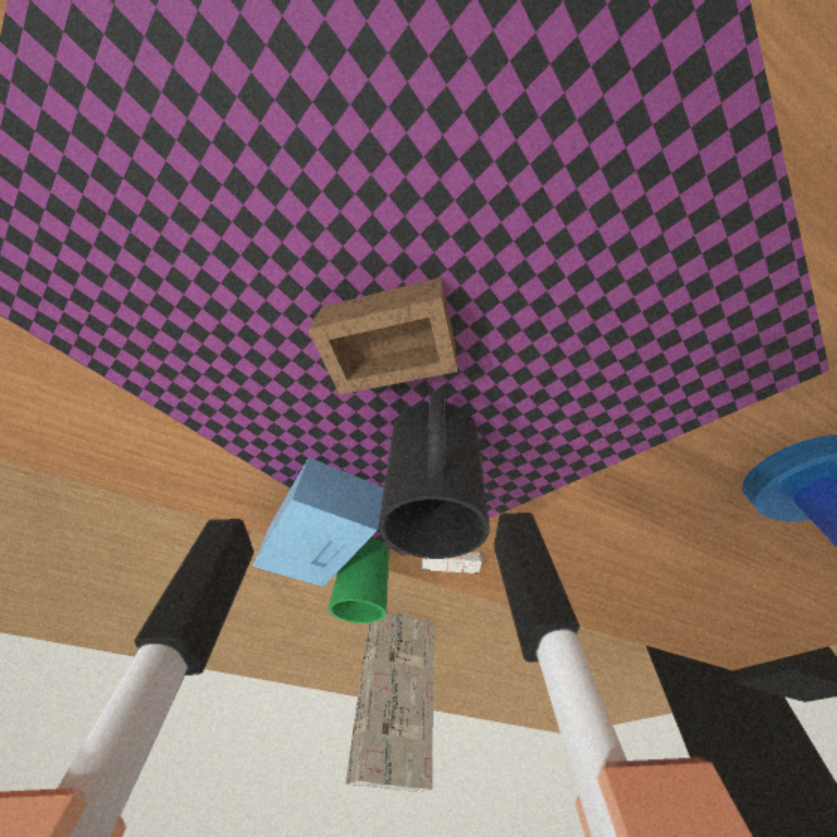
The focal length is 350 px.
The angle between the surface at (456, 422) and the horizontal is 90 deg.
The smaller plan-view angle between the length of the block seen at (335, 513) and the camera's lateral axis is 59 deg.
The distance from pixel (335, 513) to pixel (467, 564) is 189 mm.
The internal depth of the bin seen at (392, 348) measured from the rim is 24 mm.
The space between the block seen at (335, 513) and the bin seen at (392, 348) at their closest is 107 mm.
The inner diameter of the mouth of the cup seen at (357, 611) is 52 mm.
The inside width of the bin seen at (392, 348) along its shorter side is 29 mm.
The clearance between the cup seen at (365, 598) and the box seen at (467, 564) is 39 mm.
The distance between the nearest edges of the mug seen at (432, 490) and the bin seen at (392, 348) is 11 mm.
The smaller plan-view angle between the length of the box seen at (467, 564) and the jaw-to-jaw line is 0 deg.
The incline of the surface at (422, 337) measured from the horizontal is 1 deg.
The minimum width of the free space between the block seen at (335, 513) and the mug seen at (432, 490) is 50 mm.
